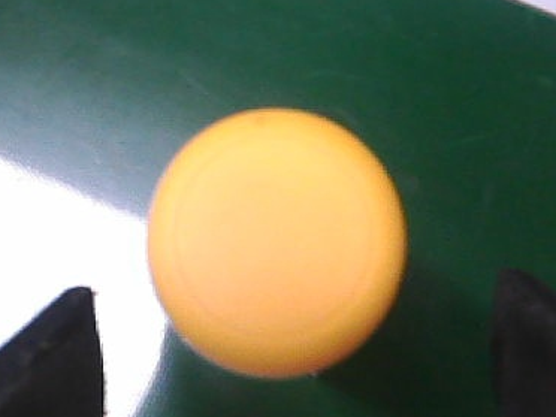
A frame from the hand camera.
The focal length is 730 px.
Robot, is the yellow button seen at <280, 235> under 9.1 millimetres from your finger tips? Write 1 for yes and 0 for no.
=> 0
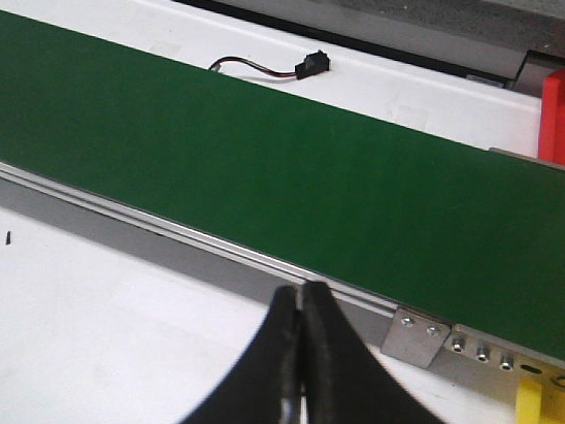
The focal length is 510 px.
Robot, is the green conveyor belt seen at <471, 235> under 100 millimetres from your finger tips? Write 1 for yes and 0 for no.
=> 0
